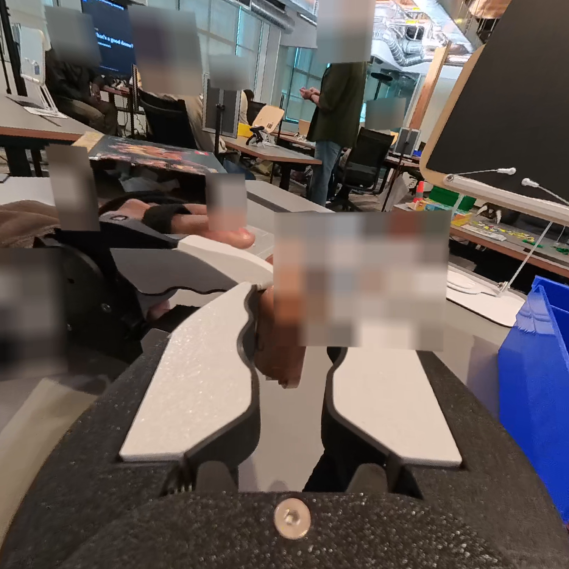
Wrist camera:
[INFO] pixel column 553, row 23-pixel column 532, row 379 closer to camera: pixel column 532, row 379
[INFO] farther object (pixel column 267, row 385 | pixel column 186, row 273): pixel column 267, row 385
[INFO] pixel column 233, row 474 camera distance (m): 0.19
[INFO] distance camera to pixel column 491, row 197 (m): 0.51
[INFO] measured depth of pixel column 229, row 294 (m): 0.12
